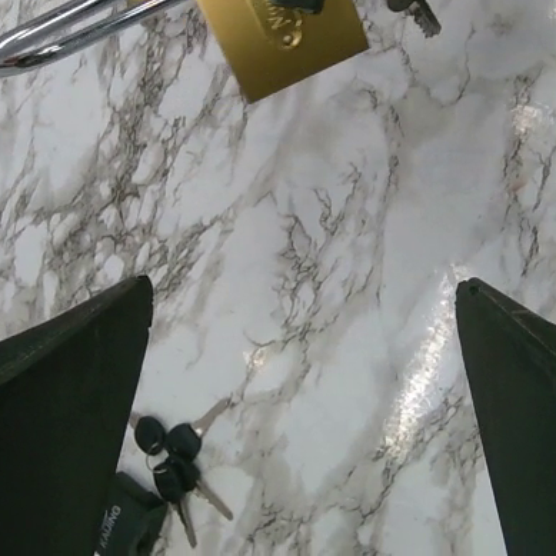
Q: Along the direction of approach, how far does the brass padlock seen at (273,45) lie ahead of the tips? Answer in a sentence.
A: The forward distance from the fingertips along the gripper's pointing direction to the brass padlock seen at (273,45) is 75mm.
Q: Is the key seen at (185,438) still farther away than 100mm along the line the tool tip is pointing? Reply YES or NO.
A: NO
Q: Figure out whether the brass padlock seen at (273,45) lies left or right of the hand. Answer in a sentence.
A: The brass padlock seen at (273,45) lies to the gripper's left.
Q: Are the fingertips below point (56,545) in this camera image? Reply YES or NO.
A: NO.
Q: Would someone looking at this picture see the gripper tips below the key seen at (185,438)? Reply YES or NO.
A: NO.
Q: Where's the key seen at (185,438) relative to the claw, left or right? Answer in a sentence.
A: Relative to the end effector, the key seen at (185,438) falls on the left.
